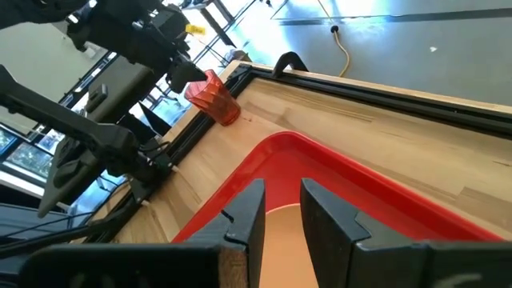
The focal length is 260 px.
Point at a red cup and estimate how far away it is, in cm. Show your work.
Position in the image: (206, 93)
Edge pixels: (202, 110), (227, 89)
Apparent size = √((227 - 202)² + (110 - 89)²) = 33 px
Actual size ≈ 7.2 cm
Depth = focal length · actual size / apparent size = 260 · 7.2 / 33 = 56.7 cm
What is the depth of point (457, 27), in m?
1.544
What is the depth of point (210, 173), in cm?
55.6
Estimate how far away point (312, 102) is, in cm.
50.4
